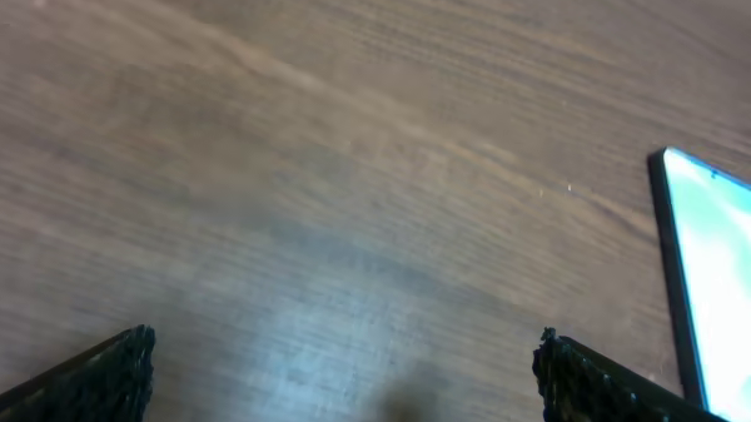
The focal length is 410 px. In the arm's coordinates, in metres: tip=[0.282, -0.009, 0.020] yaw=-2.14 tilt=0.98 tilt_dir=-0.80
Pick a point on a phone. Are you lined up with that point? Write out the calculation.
Phone: at (702, 197)
Where the gripper would land, going straight down: (312, 368)
Gap right in the image ≈ 0.203 m
Gap up in the image ≈ 0.093 m
Image right, in the arm's axes = (cos(yaw), sin(yaw)) = (cos(-2.14), sin(-2.14)) = (-0.539, -0.842)
Image up, in the arm's axes = (-sin(yaw), cos(yaw)) = (0.842, -0.539)
Move = gap right · image right + gap up · image up = 0.203 · (-0.539, -0.842) + 0.093 · (0.842, -0.539) = (-0.031, -0.221) m
Target = tip + move = (0.282, -0.009) + (-0.031, -0.221) = (0.251, -0.230) m
Distance to move = √((-0.031)² + (-0.221)²) = 0.223 m
Lined up (within 0.02 m)? 0.223 ≥ 0.02, so no
